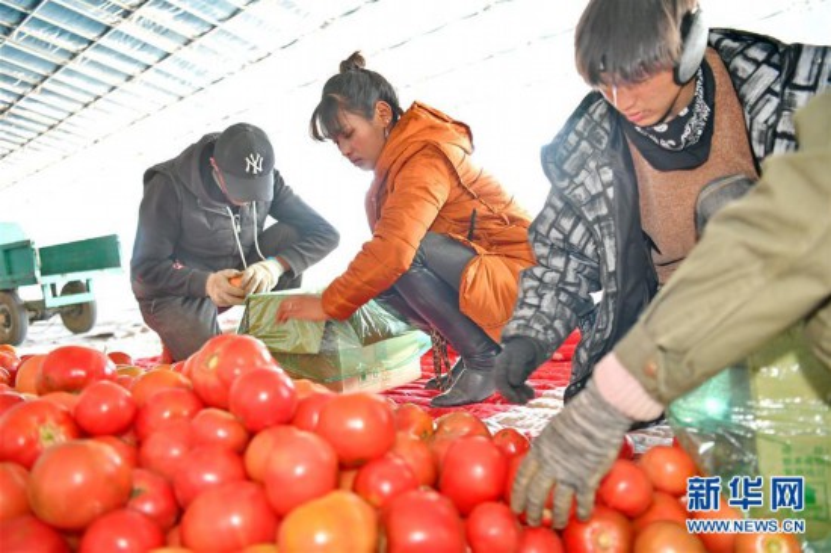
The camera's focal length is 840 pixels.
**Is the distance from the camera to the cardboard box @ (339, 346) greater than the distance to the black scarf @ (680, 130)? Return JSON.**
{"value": true}

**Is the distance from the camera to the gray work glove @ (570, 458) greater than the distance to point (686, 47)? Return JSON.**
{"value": false}

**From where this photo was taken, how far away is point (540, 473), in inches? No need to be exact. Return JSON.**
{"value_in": 46}

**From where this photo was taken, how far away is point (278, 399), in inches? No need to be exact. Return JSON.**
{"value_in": 48}

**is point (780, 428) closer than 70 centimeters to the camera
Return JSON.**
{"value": false}

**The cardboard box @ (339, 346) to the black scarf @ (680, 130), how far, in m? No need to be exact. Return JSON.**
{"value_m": 1.09}

